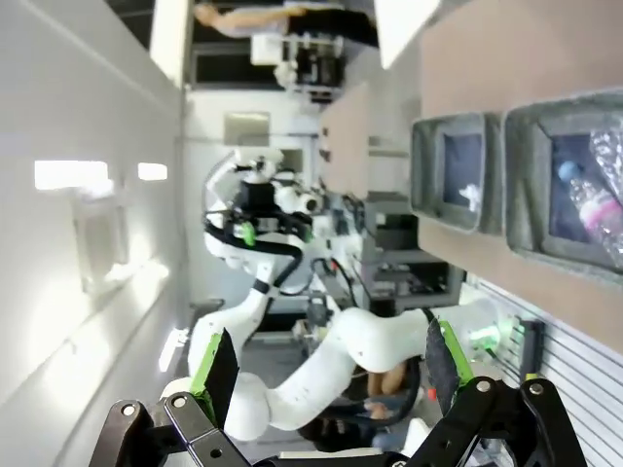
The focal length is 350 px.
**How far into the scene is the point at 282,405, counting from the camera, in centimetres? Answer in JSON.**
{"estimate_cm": 74.5}

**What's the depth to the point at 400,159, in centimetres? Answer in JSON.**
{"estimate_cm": 289.9}

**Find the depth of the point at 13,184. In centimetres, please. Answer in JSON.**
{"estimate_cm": 140.2}

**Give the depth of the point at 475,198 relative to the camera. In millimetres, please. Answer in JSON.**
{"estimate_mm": 635}

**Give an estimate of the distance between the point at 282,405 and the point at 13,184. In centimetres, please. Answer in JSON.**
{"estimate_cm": 179.1}

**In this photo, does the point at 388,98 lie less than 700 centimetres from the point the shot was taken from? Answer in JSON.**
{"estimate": true}

